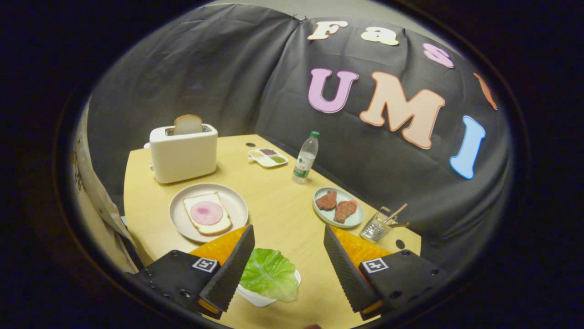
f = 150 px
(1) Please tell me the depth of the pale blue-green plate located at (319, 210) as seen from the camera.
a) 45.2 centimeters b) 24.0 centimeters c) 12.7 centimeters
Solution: a
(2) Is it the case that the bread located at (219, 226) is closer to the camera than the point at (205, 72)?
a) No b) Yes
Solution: b
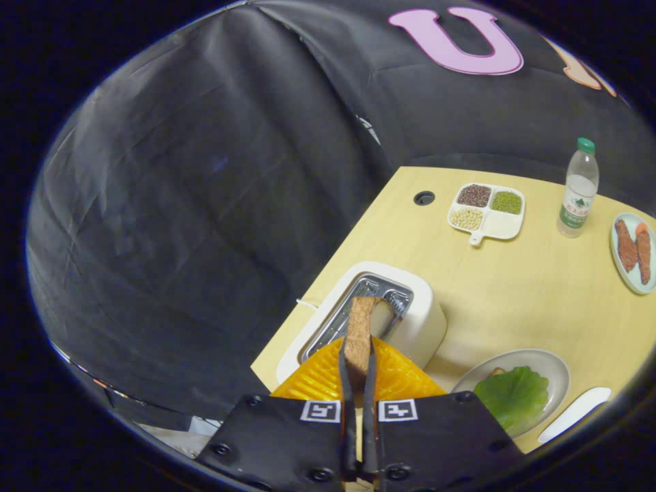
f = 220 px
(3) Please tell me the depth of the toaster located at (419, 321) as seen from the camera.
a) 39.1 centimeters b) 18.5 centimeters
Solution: b
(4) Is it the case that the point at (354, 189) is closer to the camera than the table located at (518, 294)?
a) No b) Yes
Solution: a
